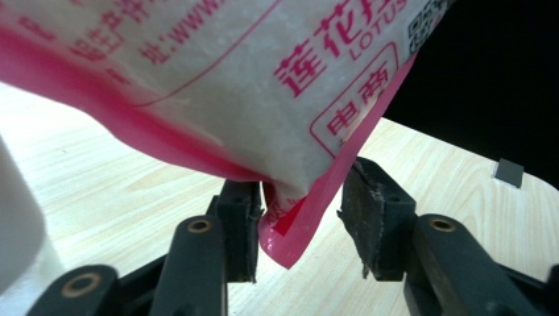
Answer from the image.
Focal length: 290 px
In camera coordinates, pixel x=508, y=179 has a depth of 262 millimetres.
Relative to the camera, pixel x=411, y=163 is deeper than pixel x=52, y=154 by 53 millimetres.
As far as I can tell, pixel x=73, y=116 is 259 millimetres from the camera.
Pixel x=145, y=173 has a depth from the camera of 209 millimetres.
Measured from the camera, pixel x=71, y=204 is 176 millimetres away.
The segment joining pixel x=508, y=179 and pixel x=411, y=163 has a length of 89 millimetres.
The scene depth at pixel x=77, y=149 is 220 millimetres.
The Euclidean distance from pixel x=145, y=173 to pixel x=77, y=149 measures 62 millimetres.
